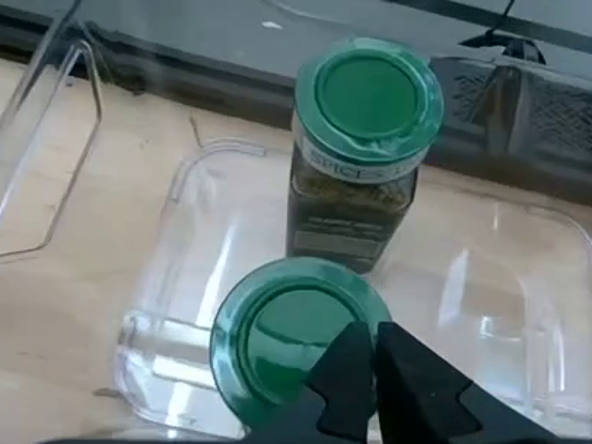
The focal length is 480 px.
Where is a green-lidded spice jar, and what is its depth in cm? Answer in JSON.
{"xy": [369, 110], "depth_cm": 14.1}
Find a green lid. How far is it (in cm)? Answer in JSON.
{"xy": [290, 305], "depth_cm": 11.7}
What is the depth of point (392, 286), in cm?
23.9
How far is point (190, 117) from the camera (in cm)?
26.4
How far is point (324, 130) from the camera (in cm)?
13.7
